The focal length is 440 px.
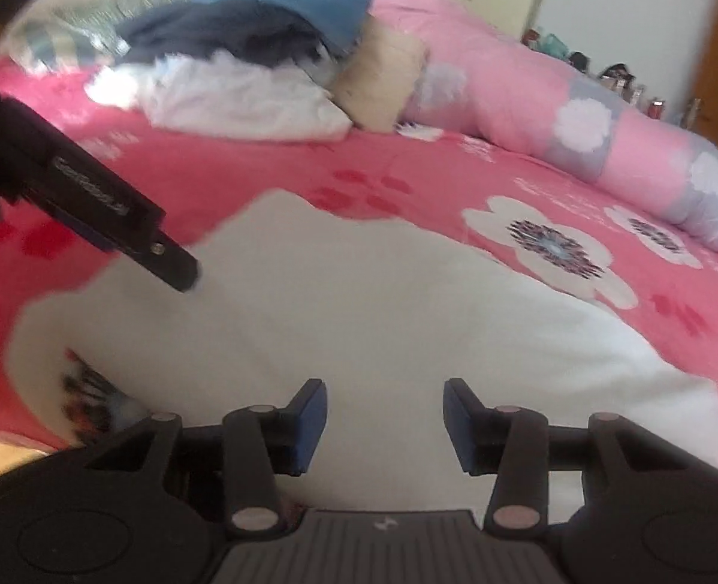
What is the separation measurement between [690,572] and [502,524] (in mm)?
30

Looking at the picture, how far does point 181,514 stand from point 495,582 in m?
0.045

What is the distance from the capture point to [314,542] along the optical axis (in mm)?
54

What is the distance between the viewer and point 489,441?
92mm

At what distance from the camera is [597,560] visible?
0.046 meters

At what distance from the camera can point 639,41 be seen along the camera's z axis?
1870 millimetres

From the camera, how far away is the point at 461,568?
0.048 metres

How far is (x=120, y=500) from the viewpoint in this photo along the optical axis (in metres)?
0.057

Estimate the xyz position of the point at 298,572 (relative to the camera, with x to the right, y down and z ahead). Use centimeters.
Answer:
(-0.8, 3.6, 4.9)

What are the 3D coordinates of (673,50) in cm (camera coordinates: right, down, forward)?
(180.3, -140.1, 182.9)

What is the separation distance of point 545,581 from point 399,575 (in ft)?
0.061

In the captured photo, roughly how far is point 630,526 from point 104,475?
0.084 metres

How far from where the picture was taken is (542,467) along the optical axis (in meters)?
0.070

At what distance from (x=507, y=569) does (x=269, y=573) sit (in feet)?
0.099

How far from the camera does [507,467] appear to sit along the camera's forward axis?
2.79 inches

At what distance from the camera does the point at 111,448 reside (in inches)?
2.83

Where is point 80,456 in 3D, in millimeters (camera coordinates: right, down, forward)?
(-51, 30, 66)
